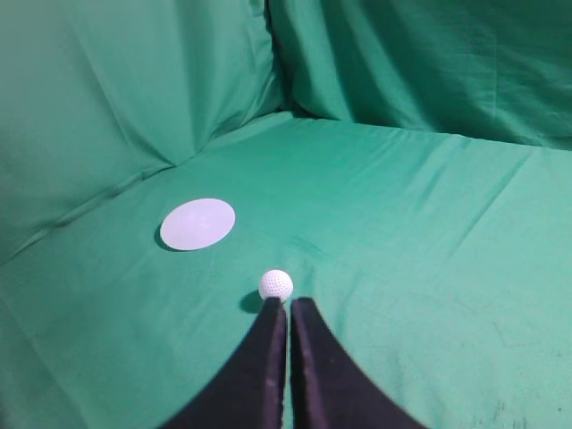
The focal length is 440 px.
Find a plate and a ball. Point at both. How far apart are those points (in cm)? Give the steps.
Plate: pixel (197, 223), depth: about 67.7 cm
Ball: pixel (275, 284), depth: about 48.5 cm
Gap in the image plane: about 13.7 cm
Depth gap = 67.7 - 48.5 = 19.2 cm
Total distance = sqrt(gap in the image plane^2 + depth gap^2) = sqrt(13.7^2 + 19.2^2) = 23.6 cm
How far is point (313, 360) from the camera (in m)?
0.083
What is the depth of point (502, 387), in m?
0.374
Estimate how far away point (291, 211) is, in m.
0.674
